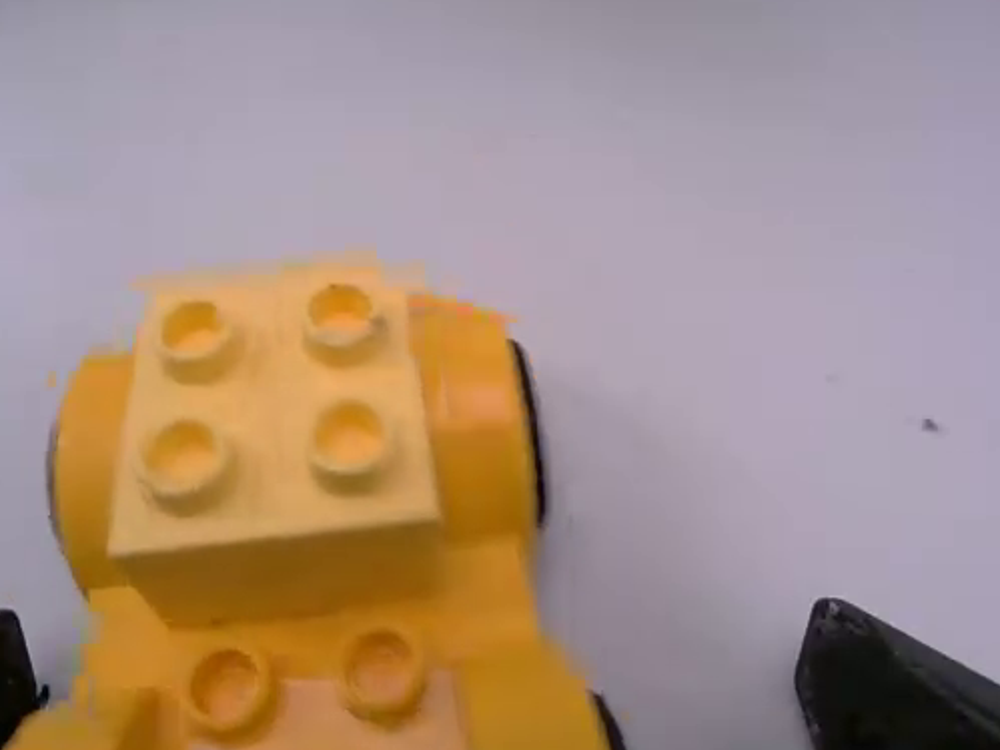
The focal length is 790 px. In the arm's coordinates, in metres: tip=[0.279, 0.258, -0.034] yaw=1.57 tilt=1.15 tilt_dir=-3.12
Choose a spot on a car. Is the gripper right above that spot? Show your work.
Car: pixel (469, 566)
Spot straight below the gripper: (416, 652)
Gap right in the picture ≈ 0.007 m
Gap up in the picture ≈ 0.004 m
Picture right, in the arm's axes = (cos(yaw), sin(yaw)) = (cos(1.57), sin(1.57)) = (0.001, 1.000)
Picture up, in the arm's axes = (-sin(yaw), cos(yaw)) = (-1.000, 0.001)
Move = gap right · picture right + gap up · picture up = 0.007 · (0.001, 1.000) + 0.004 · (-1.000, 0.001) = (-0.004, 0.007) m
Target = tip + move = (0.279, 0.258) + (-0.004, 0.007) = (0.275, 0.265) m
Length of the move = √((-0.004)² + 0.007²) = 0.008 m
Lined up (within 0.02 m)? 0.008 < 0.02, so yes
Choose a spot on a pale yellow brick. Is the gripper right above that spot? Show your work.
Pale yellow brick: pixel (293, 412)
Spot straight below the gripper: (416, 652)
Gap right in the picture ≈ -0.011 m
Gap up in the picture ≈ 0.014 m
Picture right, in the arm's axes = (cos(yaw), sin(yaw)) = (cos(1.57), sin(1.57)) = (0.001, 1.000)
Picture up, in the arm's axes = (-sin(yaw), cos(yaw)) = (-1.000, 0.001)
Move = gap right · picture right + gap up · picture up = -0.011 · (0.001, 1.000) + 0.014 · (-1.000, 0.001) = (-0.014, -0.011) m
Target = tip + move = (0.279, 0.258) + (-0.014, -0.011) = (0.265, 0.247) m
Length of the move = √((-0.014)² + (-0.011)²) = 0.018 m
Lined up (within 0.02 m)? 0.018 < 0.02, so yes
